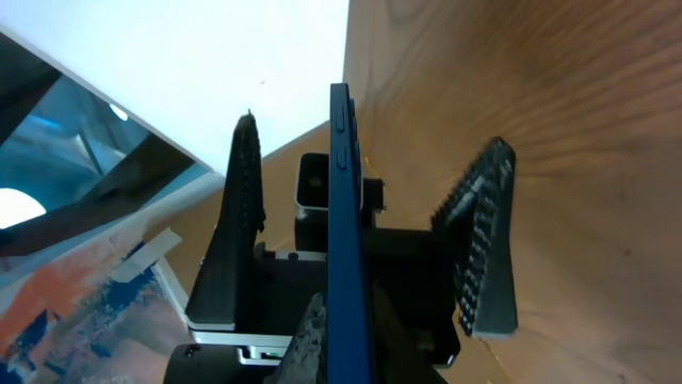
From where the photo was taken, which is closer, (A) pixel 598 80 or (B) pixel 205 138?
(A) pixel 598 80

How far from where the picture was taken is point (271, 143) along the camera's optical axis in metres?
0.86

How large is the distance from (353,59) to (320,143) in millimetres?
328

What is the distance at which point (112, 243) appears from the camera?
33.22 inches

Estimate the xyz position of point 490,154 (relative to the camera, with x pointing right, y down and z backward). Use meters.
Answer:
(0.057, -0.014, -0.129)

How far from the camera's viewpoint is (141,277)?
0.83 m

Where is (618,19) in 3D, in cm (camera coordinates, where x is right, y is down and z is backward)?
(16.4, -9.9, -20.0)

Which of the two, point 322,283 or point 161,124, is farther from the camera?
point 161,124

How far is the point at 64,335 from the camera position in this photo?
80.1cm

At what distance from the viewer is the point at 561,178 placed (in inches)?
12.27

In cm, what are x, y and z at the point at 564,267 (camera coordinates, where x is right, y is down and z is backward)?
(25.3, 8.6, -38.3)

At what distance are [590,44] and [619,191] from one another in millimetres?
117

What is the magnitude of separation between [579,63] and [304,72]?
18.63 inches

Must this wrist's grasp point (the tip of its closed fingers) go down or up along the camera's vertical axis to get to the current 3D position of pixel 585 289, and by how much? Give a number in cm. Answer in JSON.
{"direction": "down", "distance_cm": 7.3}

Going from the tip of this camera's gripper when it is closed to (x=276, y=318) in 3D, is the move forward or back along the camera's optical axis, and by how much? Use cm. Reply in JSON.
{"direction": "forward", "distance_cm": 4.5}

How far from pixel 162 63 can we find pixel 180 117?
0.14 m

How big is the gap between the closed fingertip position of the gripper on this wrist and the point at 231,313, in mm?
51

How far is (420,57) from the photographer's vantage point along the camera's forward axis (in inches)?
16.23

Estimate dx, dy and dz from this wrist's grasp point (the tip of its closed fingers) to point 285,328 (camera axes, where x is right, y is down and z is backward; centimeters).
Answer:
(-2.1, 2.0, -4.2)

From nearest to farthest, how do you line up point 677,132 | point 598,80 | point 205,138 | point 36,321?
point 677,132
point 598,80
point 205,138
point 36,321

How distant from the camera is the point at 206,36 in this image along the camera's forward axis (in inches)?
16.68

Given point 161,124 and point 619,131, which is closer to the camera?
point 619,131

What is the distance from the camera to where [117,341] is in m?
0.81

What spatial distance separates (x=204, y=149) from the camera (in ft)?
2.29

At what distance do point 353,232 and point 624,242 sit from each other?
0.31 metres

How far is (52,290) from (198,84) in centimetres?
69.3

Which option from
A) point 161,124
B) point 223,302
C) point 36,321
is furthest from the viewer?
point 36,321
